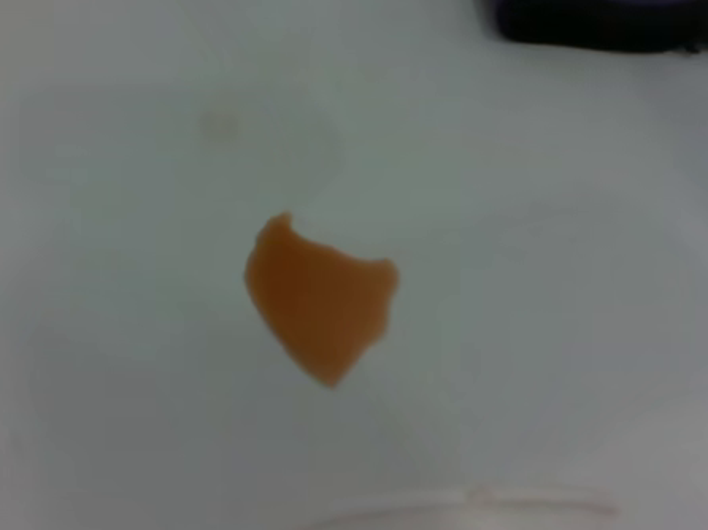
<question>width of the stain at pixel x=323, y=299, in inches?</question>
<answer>1.7 in</answer>
